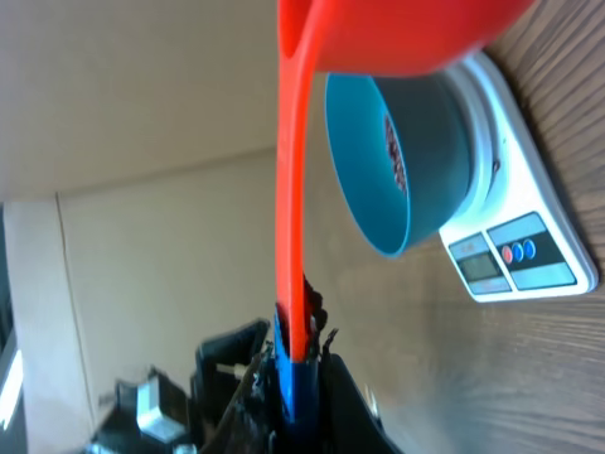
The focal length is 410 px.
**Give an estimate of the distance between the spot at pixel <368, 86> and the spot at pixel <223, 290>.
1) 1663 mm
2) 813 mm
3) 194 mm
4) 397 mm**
2

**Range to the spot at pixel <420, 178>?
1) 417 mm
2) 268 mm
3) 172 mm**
2

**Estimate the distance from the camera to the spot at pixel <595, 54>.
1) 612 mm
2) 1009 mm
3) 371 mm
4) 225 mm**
4

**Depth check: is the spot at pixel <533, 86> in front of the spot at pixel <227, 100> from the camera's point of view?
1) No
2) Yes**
2

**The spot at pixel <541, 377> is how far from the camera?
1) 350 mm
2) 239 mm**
1

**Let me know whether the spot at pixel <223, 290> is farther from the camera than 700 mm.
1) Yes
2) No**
1

